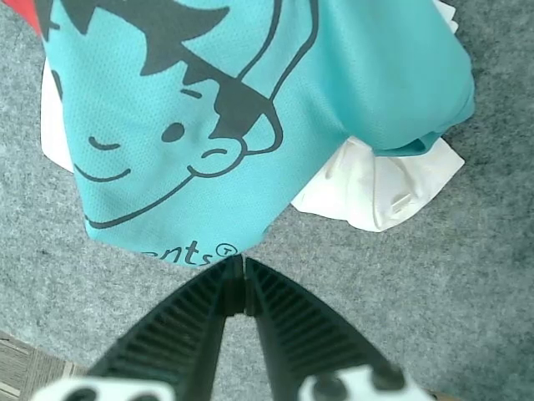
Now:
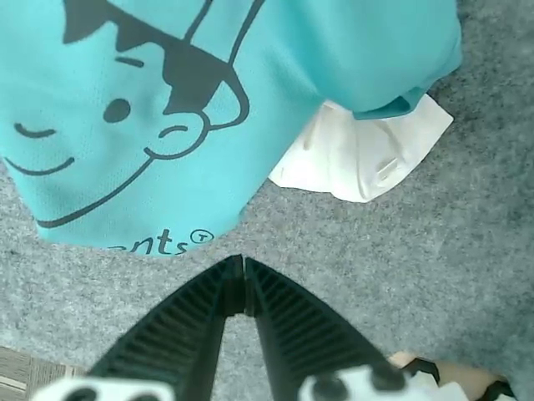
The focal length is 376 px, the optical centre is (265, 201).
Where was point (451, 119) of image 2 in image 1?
[463, 161]
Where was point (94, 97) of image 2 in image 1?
[157, 120]
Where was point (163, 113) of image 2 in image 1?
[209, 137]
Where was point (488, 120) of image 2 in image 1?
[497, 166]
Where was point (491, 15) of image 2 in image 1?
[504, 72]
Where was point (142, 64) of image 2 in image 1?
[200, 96]
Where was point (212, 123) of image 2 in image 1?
[249, 148]
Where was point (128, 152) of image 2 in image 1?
[174, 168]
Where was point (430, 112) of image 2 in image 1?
[444, 154]
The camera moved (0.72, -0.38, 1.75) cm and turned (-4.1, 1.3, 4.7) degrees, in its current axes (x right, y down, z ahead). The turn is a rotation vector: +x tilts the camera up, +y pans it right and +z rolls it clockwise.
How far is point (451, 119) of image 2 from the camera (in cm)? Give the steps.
Match in image 1: (463, 161)
Lens distortion: small
Corrected for the turn = (463, 161) rotated by (4.1, -1.3, -4.7) degrees = (449, 118)
Shift in x = 449 - 451 = -2 px, too small to triangulate
Depth: about 20.8 cm
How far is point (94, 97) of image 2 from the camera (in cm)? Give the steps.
Match in image 1: (157, 120)
Lens distortion: small
Corrected for the turn = (157, 120) rotated by (4.1, -1.3, -4.7) degrees = (138, 100)
Shift in x = 138 - 94 = 44 px
Pixels from centre = 138 - 265 = -127 px
Depth = (focal length * move right - pixels from centre * move ahead) / shift = (376 * 0.72 - (-127) * 1.75) / 44 = (270.72 - (-222.25)) / 44 = 492.97 / 44 = 11.2 cm
